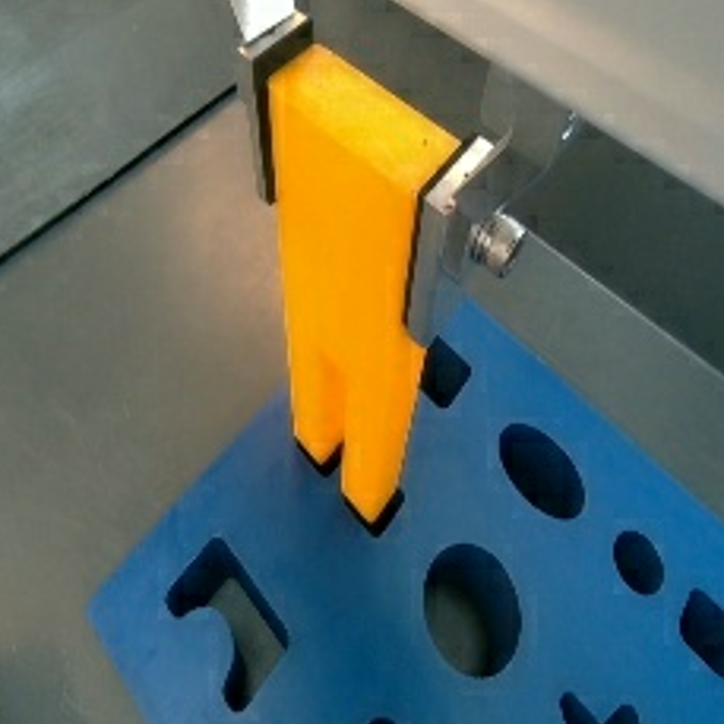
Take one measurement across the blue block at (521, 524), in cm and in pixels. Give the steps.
Real size ≈ 26.5 cm
Opposite edges: (159, 524), (719, 524)
Size in the image = 719 - 159 = 560 px
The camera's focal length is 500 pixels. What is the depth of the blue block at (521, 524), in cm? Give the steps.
Distance = focal length * real size / size in the image = 500 * 26.5 / 560 = 23.7 cm
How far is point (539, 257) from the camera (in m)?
0.377
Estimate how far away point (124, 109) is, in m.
0.403
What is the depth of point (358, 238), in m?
0.130
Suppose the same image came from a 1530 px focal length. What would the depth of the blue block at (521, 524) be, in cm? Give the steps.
Distance = focal length * real size / size in the image = 1530 * 26.5 / 560 = 72.4 cm
